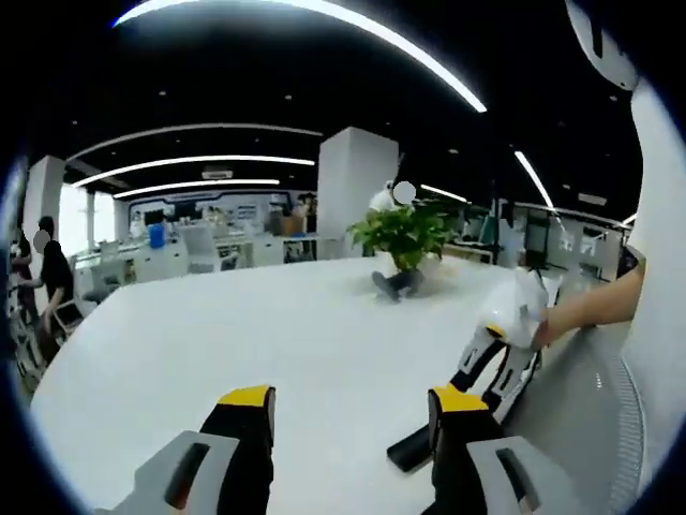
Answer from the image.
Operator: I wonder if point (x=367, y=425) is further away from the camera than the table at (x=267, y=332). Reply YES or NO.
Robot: NO
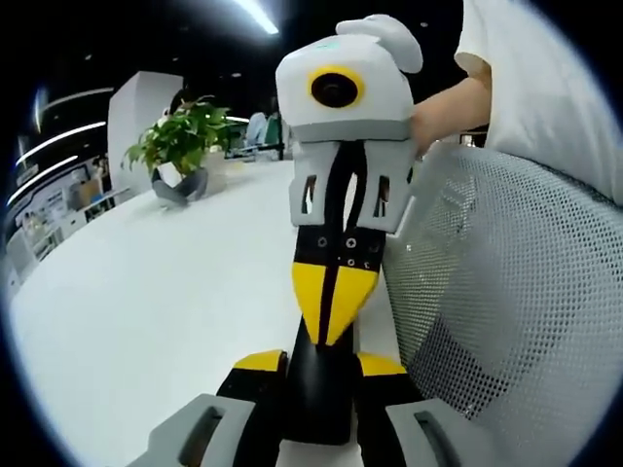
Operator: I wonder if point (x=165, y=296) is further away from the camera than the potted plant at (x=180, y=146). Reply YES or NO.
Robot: NO
